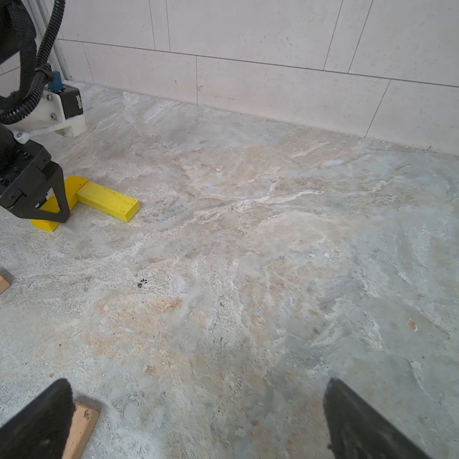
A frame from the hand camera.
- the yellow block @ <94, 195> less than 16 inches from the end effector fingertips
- yes
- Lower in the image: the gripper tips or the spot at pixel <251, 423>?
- the spot at pixel <251, 423>
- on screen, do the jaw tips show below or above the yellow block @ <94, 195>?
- below
